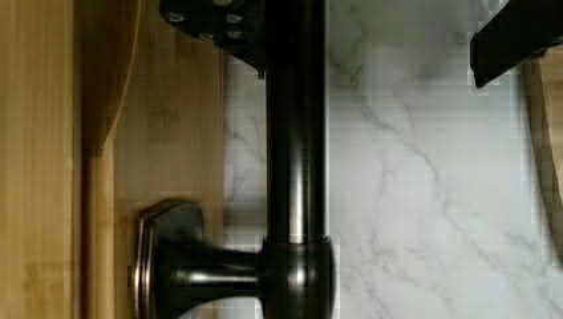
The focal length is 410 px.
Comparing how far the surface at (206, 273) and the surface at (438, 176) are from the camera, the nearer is the surface at (206, 273).
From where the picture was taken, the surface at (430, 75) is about 21.8 centimetres away.
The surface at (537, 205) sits 20.9 centimetres from the camera.
